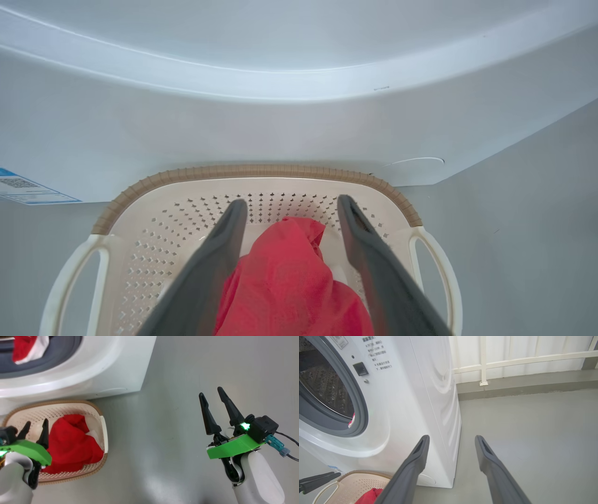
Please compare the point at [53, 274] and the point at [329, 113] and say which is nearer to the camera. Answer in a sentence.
The point at [329, 113] is nearer.

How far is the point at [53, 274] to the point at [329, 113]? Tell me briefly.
Around 0.377 m, point to point.

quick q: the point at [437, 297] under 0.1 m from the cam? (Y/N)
N

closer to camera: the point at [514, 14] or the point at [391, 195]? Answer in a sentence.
The point at [514, 14] is nearer.

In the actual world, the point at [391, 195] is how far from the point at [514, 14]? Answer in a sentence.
They're about 0.156 m apart.

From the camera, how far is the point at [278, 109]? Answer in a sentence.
Its depth is about 0.143 m.

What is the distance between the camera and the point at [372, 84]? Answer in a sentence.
I'd say 0.140 m.

